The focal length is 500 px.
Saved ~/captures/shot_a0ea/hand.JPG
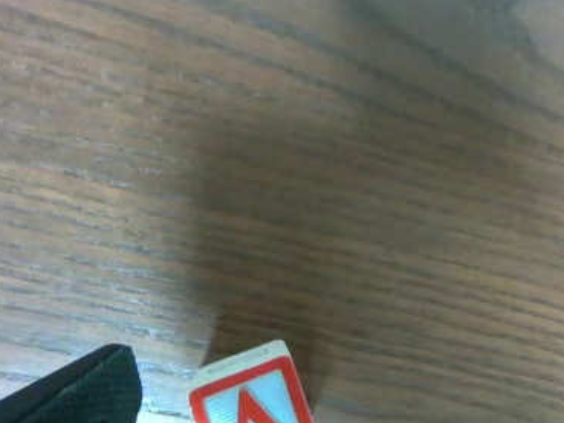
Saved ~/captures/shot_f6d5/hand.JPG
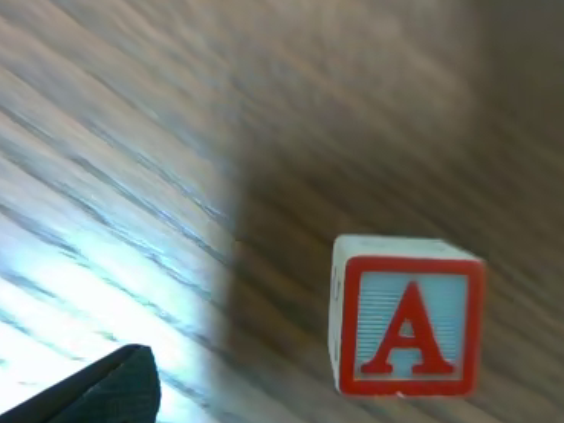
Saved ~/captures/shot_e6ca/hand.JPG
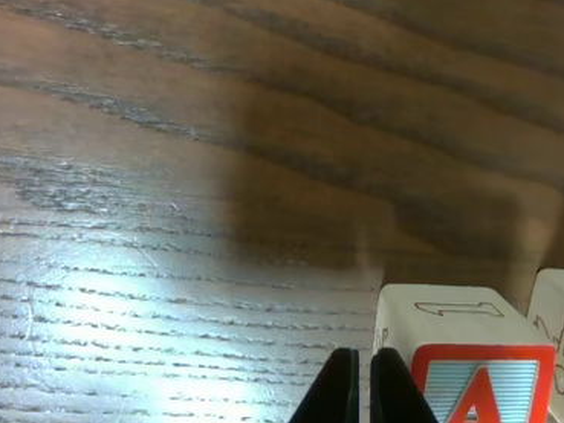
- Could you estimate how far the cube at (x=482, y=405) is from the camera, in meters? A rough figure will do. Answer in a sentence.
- The cube at (x=482, y=405) sits about 0.09 meters away.
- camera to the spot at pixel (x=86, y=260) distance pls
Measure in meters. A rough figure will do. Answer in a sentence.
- The depth is 0.11 meters.
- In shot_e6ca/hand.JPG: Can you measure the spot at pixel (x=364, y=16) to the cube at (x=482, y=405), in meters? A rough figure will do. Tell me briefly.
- ~0.08 meters
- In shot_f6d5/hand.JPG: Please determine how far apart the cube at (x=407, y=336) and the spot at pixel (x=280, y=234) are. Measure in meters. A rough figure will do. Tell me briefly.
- Best guess: 0.04 meters.
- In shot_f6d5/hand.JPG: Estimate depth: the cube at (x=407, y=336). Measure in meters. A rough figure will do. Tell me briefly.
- Estimated at 0.10 meters.
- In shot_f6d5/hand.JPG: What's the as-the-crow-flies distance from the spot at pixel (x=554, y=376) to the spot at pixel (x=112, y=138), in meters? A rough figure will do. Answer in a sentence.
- I get 0.13 meters.
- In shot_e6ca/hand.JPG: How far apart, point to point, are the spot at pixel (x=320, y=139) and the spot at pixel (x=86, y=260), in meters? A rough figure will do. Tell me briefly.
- Straight line: 0.06 meters.
